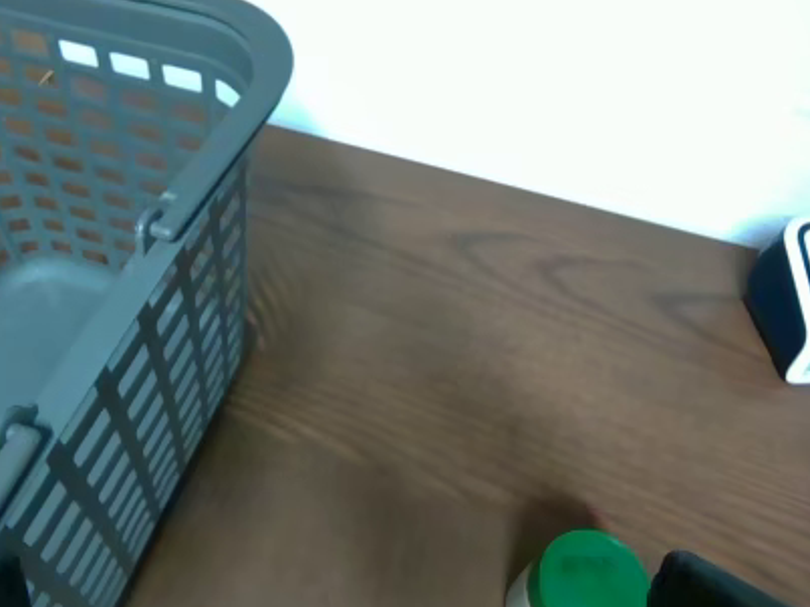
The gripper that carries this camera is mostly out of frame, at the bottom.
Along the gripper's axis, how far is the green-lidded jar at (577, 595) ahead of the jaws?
20.4 centimeters.
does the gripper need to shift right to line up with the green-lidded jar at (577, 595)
Yes.
